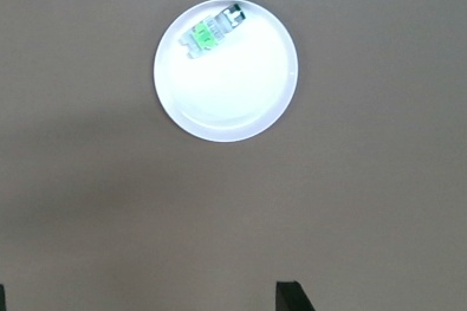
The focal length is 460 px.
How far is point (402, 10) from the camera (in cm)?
58.2
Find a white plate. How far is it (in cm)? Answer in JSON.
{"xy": [225, 96], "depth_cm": 60.8}
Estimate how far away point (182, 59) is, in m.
0.601
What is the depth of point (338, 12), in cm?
58.5
